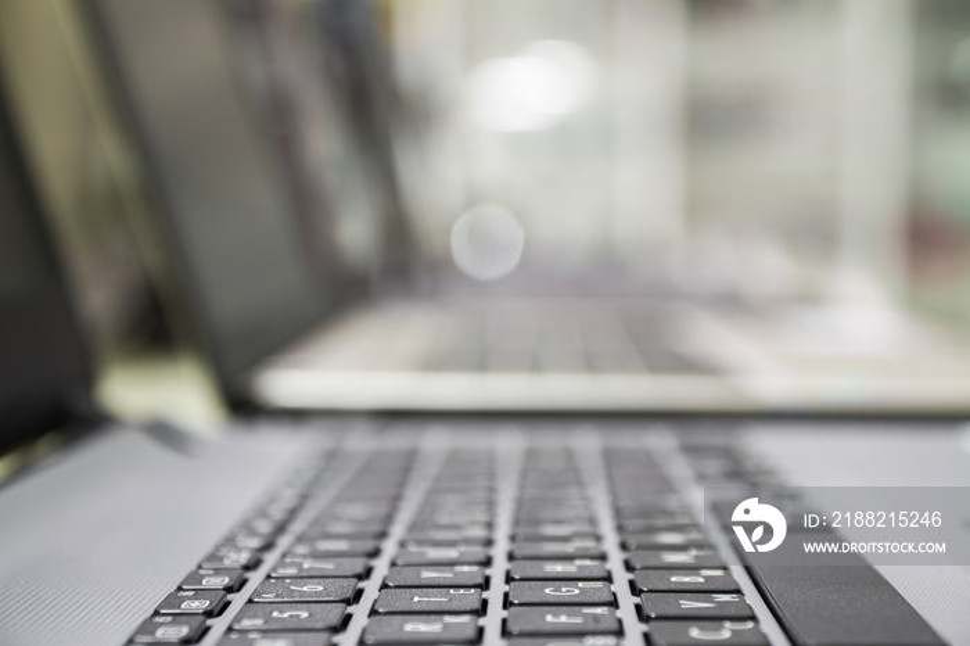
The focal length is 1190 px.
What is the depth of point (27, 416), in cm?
24.6
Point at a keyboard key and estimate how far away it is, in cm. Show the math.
Pixel: (561, 620)
Opposite edges: (506, 621), (618, 621)
Apparent size = 618 - 506 = 112 px
True size ≈ 1.5 cm
Distance = focal length × true size / apparent size = 1190 × 1.5 / 112 = 15.9 cm
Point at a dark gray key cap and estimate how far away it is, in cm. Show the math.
Pixel: (290, 617)
Opposite edges: (233, 620), (345, 612)
Apparent size = √((345 - 233)² + (620 - 612)²) = 112 px
True size ≈ 1.6 cm
Distance = focal length × true size / apparent size = 1190 × 1.6 / 112 = 17.0 cm
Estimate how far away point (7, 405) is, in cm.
23.8
